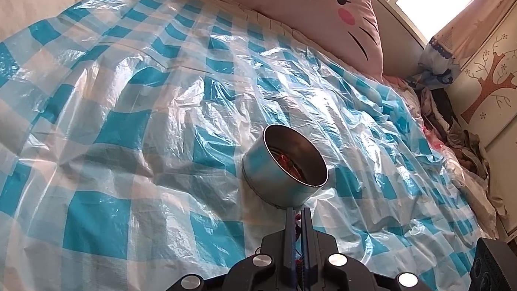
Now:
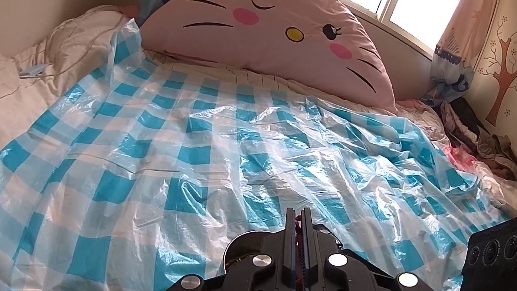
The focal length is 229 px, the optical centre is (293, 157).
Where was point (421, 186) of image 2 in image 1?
[396, 144]
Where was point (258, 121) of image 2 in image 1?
[267, 55]
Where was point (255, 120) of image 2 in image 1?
[265, 54]
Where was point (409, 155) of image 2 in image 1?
[389, 119]
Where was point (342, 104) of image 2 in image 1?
[336, 62]
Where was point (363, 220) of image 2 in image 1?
[353, 148]
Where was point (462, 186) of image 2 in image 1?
[430, 156]
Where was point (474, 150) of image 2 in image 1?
[444, 137]
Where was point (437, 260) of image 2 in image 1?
[407, 199]
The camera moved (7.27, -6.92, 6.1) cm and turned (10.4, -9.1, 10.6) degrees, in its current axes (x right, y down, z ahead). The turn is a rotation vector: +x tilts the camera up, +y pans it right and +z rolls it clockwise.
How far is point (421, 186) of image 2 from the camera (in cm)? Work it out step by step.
In image 1: (396, 144)
Lens distortion: too large to triangulate
Depth ≈ 52.2 cm
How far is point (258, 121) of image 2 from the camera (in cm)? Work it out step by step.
In image 1: (267, 55)
Lens distortion: too large to triangulate
Depth ≈ 56.8 cm
